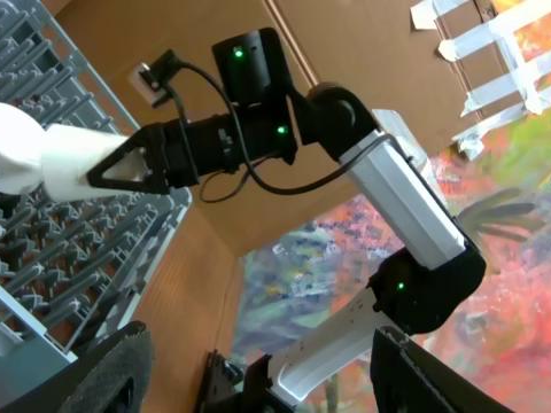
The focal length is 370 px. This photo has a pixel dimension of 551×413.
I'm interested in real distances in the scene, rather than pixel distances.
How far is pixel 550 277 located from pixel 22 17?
1451 mm

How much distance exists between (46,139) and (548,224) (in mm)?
1224

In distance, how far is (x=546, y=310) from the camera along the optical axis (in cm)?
117.2

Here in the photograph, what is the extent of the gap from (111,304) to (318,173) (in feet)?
2.07

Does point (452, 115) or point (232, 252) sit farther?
point (232, 252)

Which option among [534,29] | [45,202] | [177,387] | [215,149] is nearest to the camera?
[215,149]

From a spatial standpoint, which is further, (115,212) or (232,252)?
(232,252)

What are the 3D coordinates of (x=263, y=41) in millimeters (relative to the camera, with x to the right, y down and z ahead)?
(-12, -160, 362)

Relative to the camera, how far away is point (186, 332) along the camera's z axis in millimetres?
700

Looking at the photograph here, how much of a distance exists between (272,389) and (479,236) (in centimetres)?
84.9

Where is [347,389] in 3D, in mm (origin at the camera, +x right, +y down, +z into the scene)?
(245, 629, 1283)

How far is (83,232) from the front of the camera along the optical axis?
54.9 cm

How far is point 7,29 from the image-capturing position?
0.60 m

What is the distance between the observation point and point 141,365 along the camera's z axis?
3.45 inches

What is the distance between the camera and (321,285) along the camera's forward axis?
115.2cm

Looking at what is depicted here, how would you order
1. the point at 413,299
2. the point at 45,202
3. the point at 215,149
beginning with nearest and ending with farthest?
the point at 215,149 → the point at 413,299 → the point at 45,202

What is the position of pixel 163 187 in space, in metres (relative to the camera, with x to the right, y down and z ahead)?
(-0.106, -0.018, 0.349)

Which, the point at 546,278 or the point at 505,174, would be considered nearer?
the point at 505,174

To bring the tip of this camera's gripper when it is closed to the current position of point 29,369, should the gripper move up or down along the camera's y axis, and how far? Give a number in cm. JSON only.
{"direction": "down", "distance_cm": 12.0}

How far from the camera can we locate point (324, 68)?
3.050ft

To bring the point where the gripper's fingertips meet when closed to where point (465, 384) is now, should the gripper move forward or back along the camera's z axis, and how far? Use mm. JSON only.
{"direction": "back", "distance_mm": 31}

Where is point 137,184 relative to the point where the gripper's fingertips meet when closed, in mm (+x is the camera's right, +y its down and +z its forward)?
(-129, -55, 258)

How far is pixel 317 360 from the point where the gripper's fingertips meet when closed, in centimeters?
42.8

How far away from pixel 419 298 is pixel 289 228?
0.67m

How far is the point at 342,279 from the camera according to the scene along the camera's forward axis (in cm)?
114.2

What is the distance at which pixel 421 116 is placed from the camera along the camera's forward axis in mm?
964

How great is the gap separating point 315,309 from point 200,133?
92.5 centimetres
